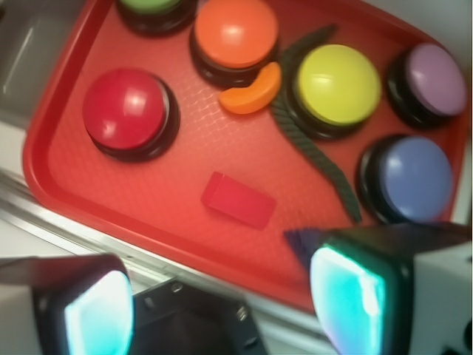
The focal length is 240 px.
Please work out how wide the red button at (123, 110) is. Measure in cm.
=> 7.0 cm
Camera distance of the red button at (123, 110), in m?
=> 0.197 m
